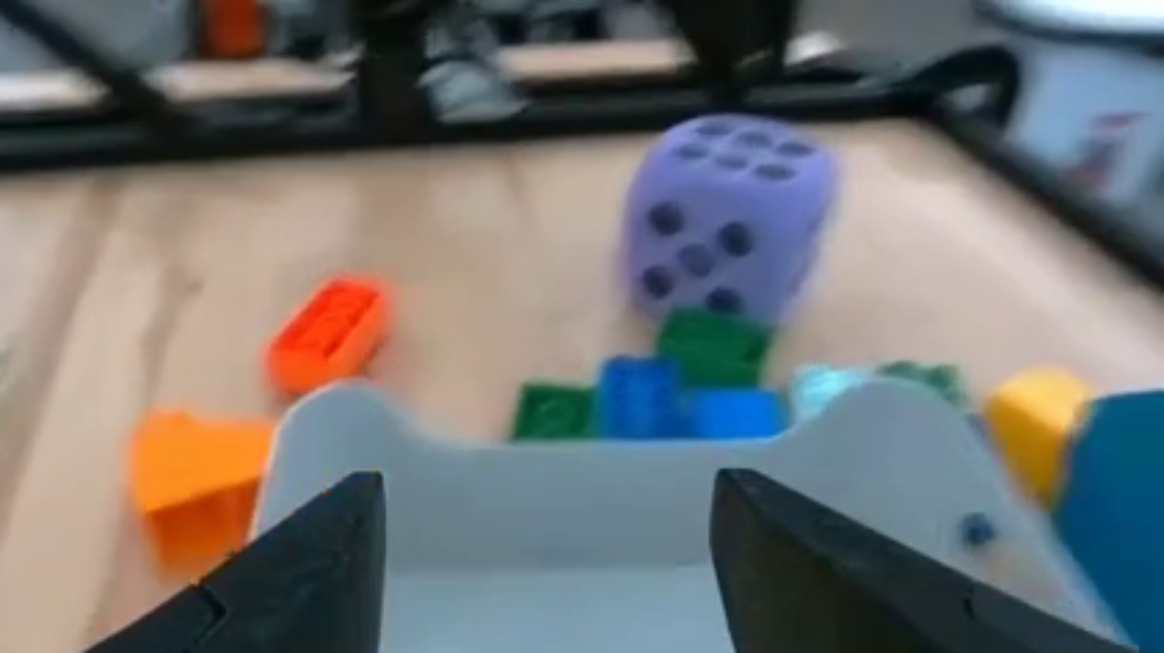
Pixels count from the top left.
Input: With image x growing to the right, if the target is the purple die at pixel [735, 183] and the gripper is at the green brick at pixel [555, 406], is the error (target x minus gripper x) positive or negative?
A) negative
B) positive
Output: B
Input: From the camera's view, would pushing the purple die at pixel [735, 183] on its right side make it slide toward the green brick at pixel [555, 406]?
A) yes
B) no
Output: A
Input: A scanner reads this picture one horizontal line at a time, beginning with the bottom line. Which of the green brick at pixel [555, 406] or the purple die at pixel [735, 183] does it reach first?
A) the green brick
B) the purple die
Output: A
Input: Cutting away the image from the bottom up, is the purple die at pixel [735, 183] gone before the green brick at pixel [555, 406]?
A) no
B) yes
Output: A
